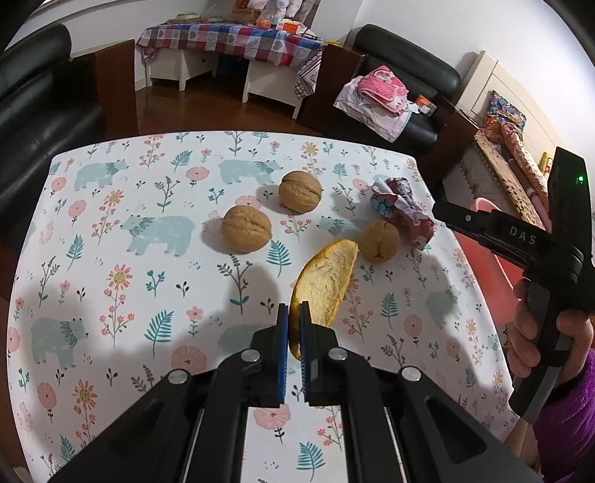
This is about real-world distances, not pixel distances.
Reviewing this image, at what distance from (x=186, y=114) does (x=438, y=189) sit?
5.160ft

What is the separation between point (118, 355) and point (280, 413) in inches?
4.44

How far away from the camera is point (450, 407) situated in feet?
0.145

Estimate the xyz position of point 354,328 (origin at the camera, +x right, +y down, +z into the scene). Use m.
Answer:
(0.044, 0.066, 0.169)

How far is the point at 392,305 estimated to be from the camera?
19.0cm

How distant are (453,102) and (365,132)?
88.0cm

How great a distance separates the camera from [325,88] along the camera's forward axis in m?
1.054

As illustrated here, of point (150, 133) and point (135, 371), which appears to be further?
point (150, 133)

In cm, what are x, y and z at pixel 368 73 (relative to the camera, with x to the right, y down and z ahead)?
(45.1, -107.7, 116.5)

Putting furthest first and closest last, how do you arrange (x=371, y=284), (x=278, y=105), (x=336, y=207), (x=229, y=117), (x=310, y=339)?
(x=278, y=105), (x=229, y=117), (x=336, y=207), (x=371, y=284), (x=310, y=339)

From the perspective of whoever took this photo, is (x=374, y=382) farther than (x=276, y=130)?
No

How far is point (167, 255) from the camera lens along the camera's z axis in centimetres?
15.7

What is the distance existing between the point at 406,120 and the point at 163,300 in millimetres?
1273

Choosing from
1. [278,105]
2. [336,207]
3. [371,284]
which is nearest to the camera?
[371,284]

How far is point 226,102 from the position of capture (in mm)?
1288

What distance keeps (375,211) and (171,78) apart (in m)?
1.814

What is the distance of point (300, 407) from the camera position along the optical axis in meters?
0.125

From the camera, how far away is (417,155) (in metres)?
1.132

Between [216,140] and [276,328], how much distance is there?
0.217m

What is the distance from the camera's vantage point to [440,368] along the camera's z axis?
0.536ft

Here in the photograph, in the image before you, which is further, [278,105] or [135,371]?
[278,105]

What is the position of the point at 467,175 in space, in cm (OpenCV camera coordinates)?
(88.9, -35.5, 96.5)

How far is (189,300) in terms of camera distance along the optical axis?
0.145m
